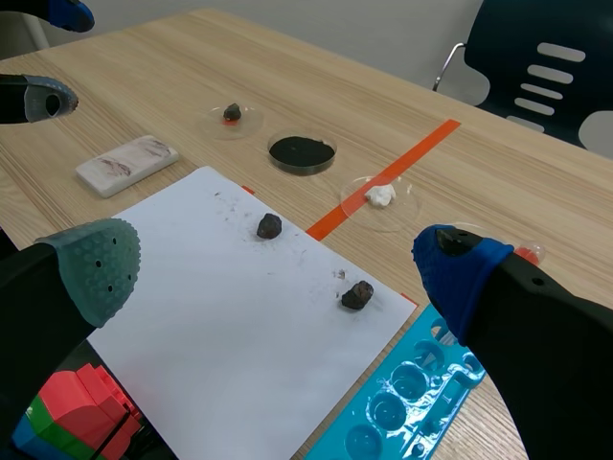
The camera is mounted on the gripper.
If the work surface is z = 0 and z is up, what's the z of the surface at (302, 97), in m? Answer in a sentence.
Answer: Its height is 0.000 m.
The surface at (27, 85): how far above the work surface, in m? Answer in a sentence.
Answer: It's 0.194 m up.
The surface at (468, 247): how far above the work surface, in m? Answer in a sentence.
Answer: Its height is 0.219 m.
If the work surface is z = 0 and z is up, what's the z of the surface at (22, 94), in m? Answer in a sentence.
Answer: It's 0.190 m up.
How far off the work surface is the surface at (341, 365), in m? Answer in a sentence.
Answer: It's 0.000 m up.
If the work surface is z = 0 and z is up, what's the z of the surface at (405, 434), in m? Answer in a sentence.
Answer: Its height is 0.018 m.
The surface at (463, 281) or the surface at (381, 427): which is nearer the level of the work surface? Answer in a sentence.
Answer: It's the surface at (381, 427).
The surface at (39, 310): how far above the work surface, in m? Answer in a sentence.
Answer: Its height is 0.219 m.
